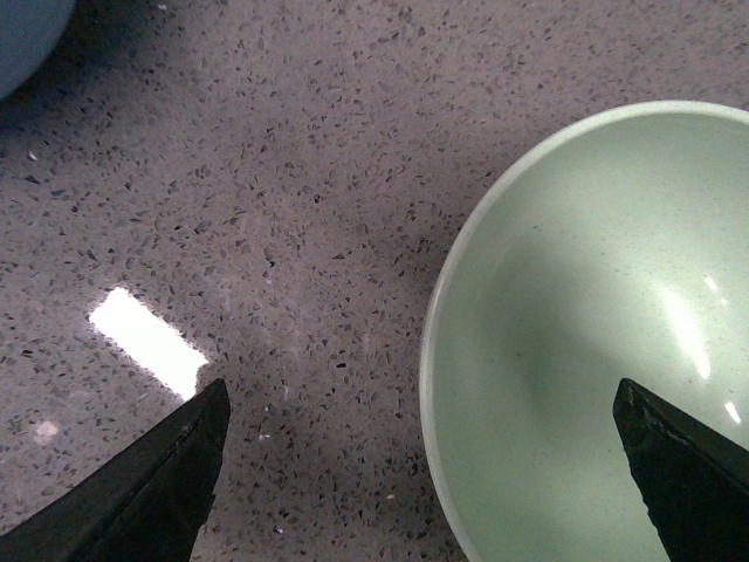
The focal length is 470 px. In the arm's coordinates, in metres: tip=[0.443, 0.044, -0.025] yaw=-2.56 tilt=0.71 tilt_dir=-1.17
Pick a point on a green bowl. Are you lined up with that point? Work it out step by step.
Green bowl: pixel (586, 340)
Going straight down, the gripper lands at: (411, 391)
Gap right in the picture ≈ 0.068 m
Gap up in the picture ≈ 0.015 m
Picture right, in the arm's axes = (cos(yaw), sin(yaw)) = (cos(-2.56), sin(-2.56)) = (-0.836, -0.549)
Picture up, in the arm's axes = (-sin(yaw), cos(yaw)) = (0.549, -0.836)
Move = gap right · picture right + gap up · picture up = 0.068 · (-0.836, -0.549) + 0.015 · (0.549, -0.836) = (-0.049, -0.050) m
Goal = tip + move = (0.443, 0.044) + (-0.049, -0.050) = (0.394, -0.006) m
Distance to move = √((-0.049)² + (-0.050)²) = 0.070 m
Lined up (within 0.02 m)? 0.070 ≥ 0.02, so no
